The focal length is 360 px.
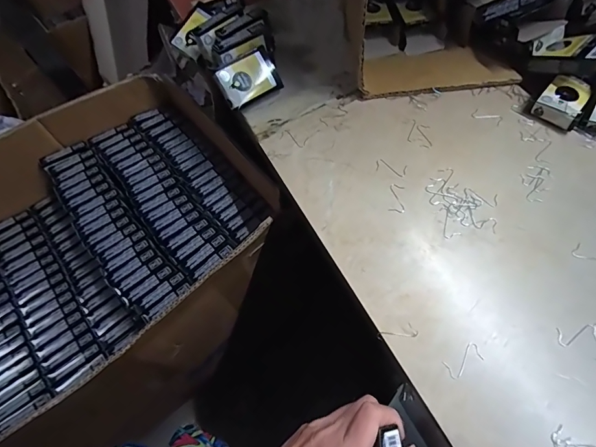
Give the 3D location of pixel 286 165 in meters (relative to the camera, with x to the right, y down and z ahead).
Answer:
(-0.012, -0.068, 0.426)

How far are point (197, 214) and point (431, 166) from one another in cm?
33.0

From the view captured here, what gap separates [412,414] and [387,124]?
31.5 centimetres

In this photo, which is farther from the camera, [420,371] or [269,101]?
[269,101]

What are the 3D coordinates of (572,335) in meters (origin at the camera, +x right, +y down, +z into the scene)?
(0.243, 0.099, 0.306)

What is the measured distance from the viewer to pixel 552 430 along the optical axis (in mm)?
276

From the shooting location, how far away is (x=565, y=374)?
29.3 cm

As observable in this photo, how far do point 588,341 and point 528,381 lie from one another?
68mm

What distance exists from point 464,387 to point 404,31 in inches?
17.22

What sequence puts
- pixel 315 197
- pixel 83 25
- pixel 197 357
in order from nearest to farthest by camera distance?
pixel 315 197 < pixel 197 357 < pixel 83 25

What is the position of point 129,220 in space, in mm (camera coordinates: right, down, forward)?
(-246, -5, 555)

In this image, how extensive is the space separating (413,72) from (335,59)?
0.362 feet

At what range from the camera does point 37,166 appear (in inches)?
24.48

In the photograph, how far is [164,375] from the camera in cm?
55.2

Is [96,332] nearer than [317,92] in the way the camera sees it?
No

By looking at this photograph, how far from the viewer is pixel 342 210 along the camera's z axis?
0.39 m

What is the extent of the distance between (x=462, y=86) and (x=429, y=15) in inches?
4.53

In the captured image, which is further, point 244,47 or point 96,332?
point 96,332

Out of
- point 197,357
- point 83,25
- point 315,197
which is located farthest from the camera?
point 83,25

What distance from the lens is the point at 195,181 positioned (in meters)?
0.57

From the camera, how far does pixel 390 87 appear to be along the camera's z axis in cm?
46.3

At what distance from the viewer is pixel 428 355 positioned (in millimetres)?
310

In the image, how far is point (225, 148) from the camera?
563 mm
